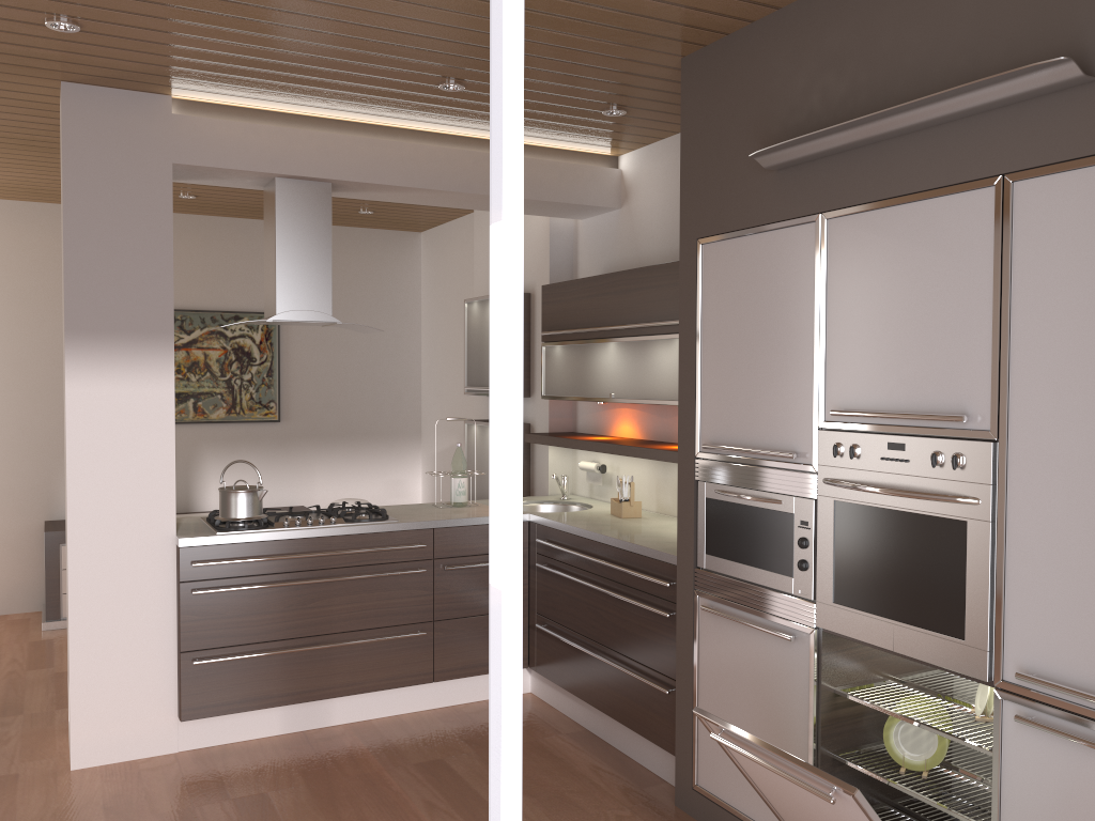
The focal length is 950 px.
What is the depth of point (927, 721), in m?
2.798
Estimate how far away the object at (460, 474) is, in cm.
482.4
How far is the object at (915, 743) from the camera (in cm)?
275.5
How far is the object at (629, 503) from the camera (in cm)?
452.2
